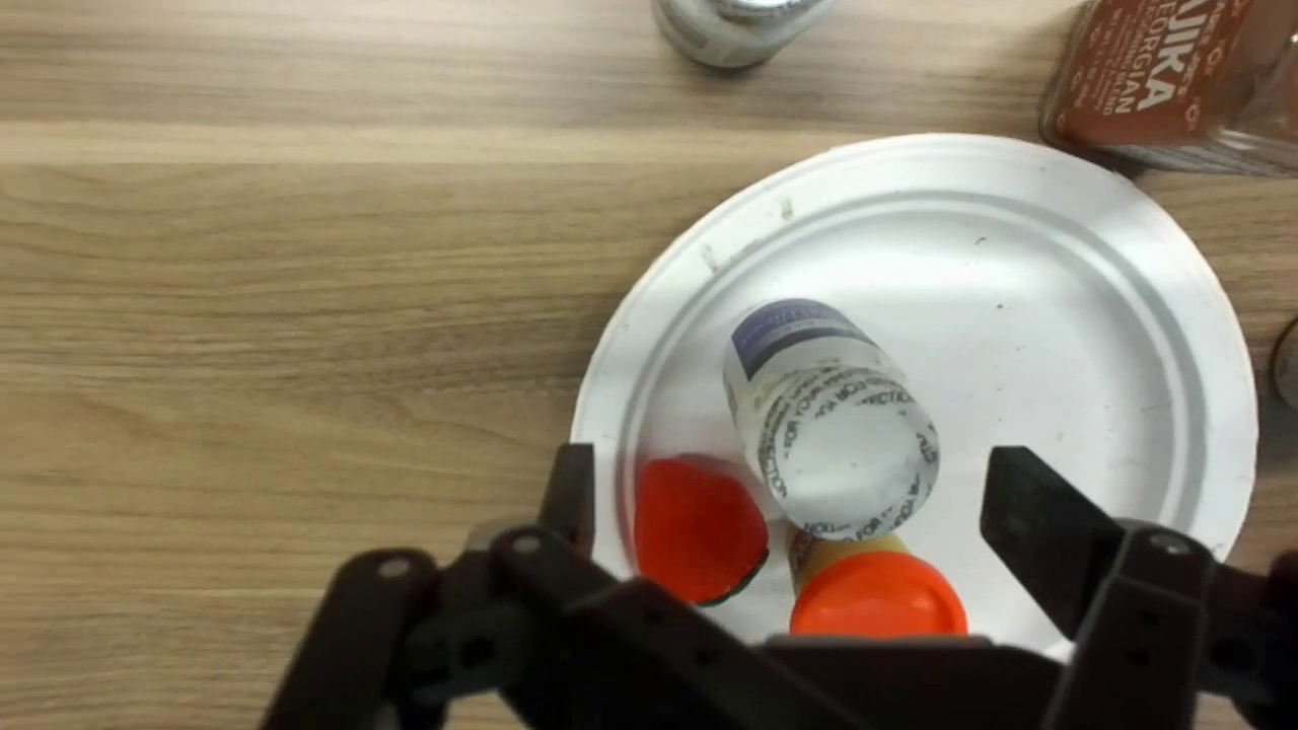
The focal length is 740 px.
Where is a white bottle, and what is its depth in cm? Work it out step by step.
Position in the image: (836, 429)
Opposite edges: (753, 472), (896, 364)
Size in pixels = √((896 − 753)² + (472 − 364)²) = 179 px
Physical size ≈ 4.4 cm
Depth = focal length × physical size / size in pixels = 740 × 4.4 / 179 = 18.2 cm
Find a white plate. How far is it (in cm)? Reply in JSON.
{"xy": [998, 257], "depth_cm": 22.7}
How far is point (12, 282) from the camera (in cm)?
24.1
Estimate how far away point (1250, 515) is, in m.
0.27
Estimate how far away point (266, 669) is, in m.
0.29
